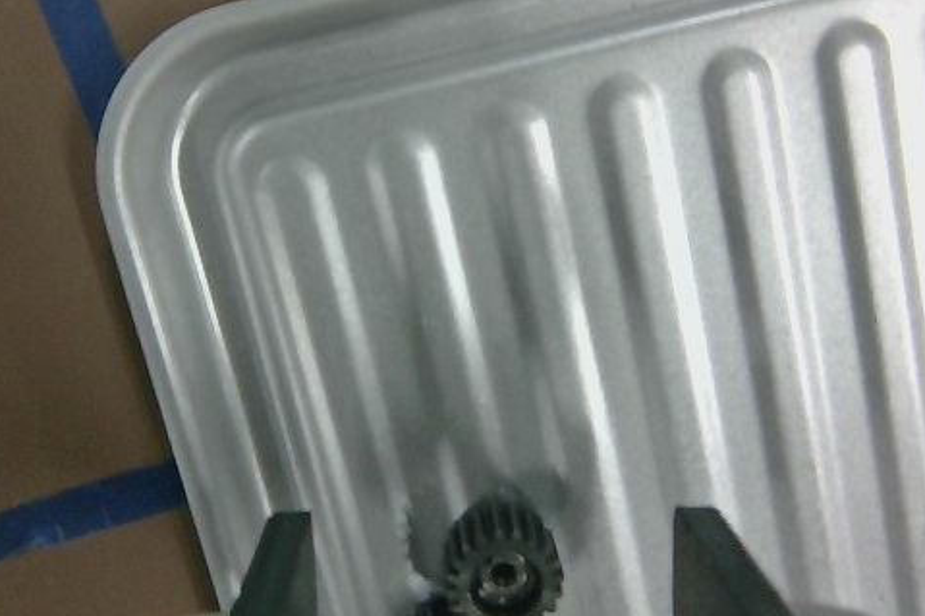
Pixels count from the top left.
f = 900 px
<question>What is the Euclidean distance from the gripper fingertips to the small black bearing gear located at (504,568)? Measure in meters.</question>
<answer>approx. 0.007m</answer>
